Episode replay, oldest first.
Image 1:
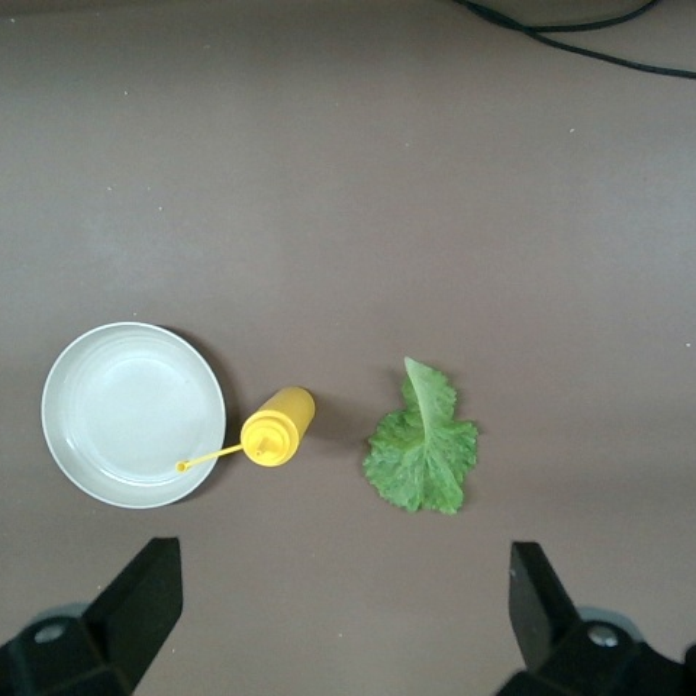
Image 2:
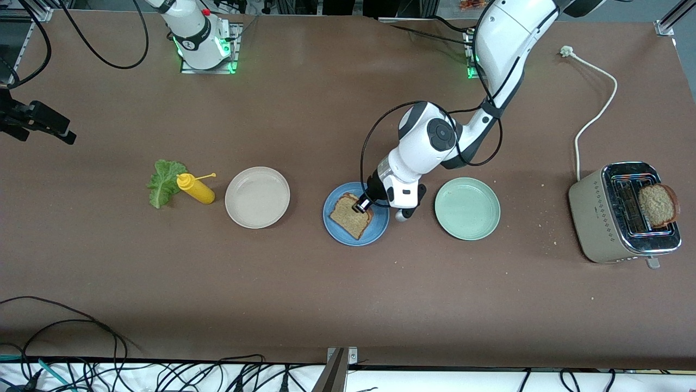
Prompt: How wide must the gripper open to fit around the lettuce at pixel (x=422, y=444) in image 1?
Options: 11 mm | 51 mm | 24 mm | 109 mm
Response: 109 mm

